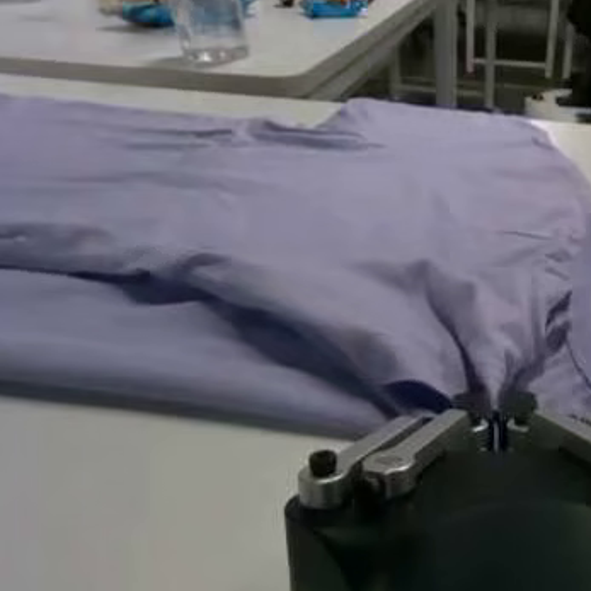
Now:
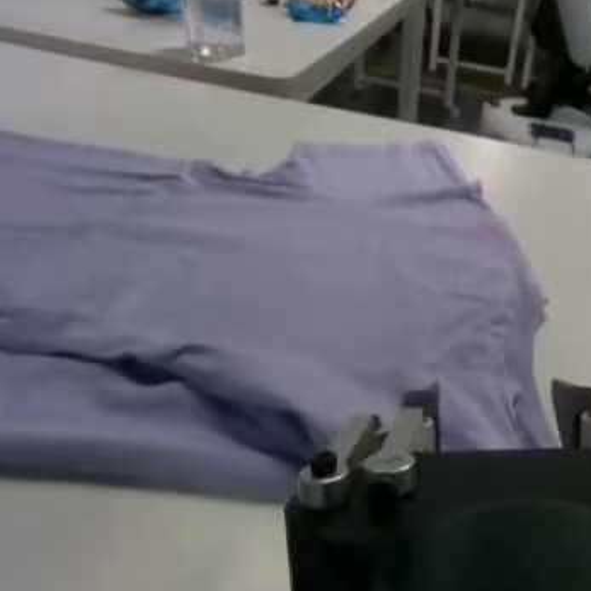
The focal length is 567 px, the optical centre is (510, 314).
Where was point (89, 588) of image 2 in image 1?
out of view
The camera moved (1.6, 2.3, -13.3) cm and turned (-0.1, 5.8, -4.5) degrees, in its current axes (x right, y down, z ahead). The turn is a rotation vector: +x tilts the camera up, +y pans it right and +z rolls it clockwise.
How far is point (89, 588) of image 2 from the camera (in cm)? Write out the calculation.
Match in image 1: out of view, so can't triangulate
Depth by eye ~ 21.1 cm
